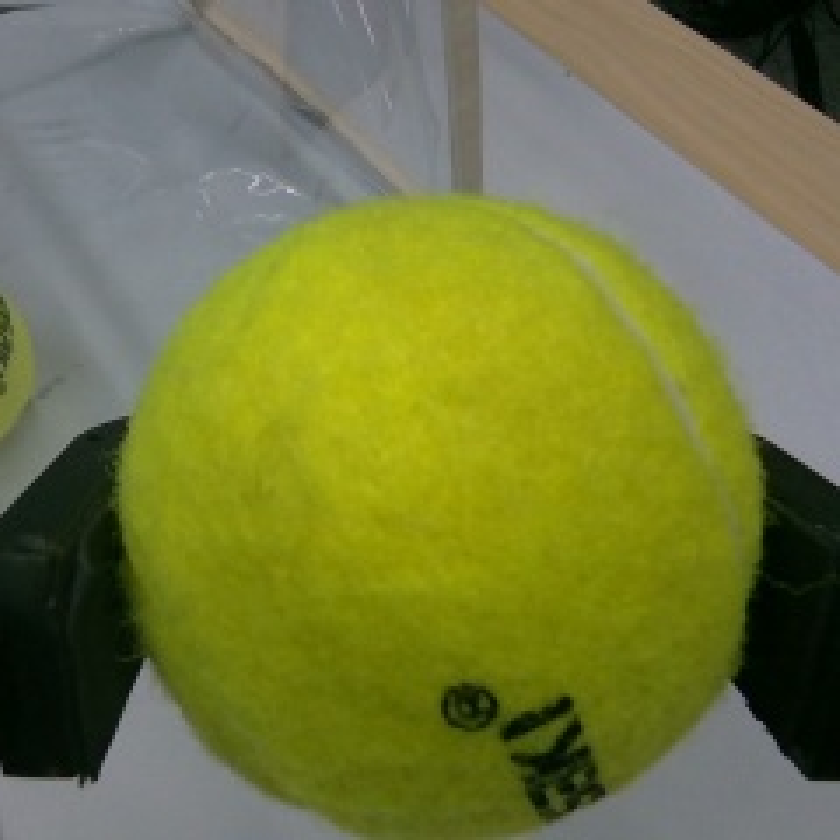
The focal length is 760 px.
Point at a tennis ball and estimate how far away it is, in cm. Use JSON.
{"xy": [439, 470], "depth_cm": 6.0}
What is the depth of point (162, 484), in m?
0.07
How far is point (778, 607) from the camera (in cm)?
7.8
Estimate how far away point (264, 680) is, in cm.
6.6
